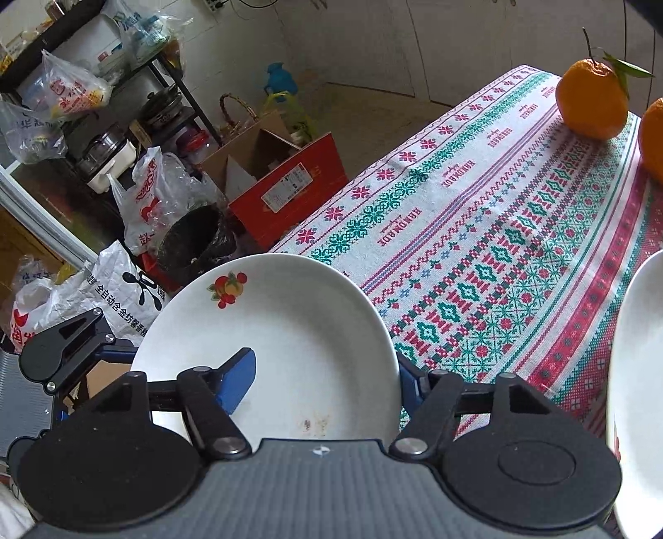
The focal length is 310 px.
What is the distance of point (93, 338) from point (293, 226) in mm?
669

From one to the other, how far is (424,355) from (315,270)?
3.00 inches

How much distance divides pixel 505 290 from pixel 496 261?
0.069 ft

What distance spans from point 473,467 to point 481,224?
17.9 centimetres

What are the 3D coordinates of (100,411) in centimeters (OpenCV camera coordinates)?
(-5.9, 3.4, 6.2)

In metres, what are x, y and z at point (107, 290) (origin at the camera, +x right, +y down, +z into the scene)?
(-0.503, 0.012, 0.605)

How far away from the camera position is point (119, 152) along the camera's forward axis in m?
0.910

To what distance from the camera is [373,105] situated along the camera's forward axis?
4.376ft

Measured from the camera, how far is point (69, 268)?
2.299ft

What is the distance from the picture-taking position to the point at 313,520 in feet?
0.125

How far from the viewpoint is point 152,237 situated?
100.8 centimetres

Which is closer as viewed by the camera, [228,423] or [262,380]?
[228,423]

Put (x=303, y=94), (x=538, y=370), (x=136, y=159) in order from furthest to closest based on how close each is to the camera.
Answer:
(x=303, y=94) → (x=136, y=159) → (x=538, y=370)

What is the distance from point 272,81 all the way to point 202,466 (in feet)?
5.283

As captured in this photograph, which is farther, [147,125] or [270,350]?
[147,125]

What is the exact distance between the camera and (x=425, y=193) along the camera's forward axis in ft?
0.714

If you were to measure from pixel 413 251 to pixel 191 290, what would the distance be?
5.76 inches

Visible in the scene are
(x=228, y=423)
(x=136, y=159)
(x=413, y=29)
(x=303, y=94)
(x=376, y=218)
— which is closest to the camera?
(x=228, y=423)

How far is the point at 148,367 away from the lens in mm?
170

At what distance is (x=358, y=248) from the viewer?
21.4 cm

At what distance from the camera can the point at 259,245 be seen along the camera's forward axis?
79.7cm

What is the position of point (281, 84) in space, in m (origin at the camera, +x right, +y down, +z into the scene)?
(-0.190, -0.978, 1.276)
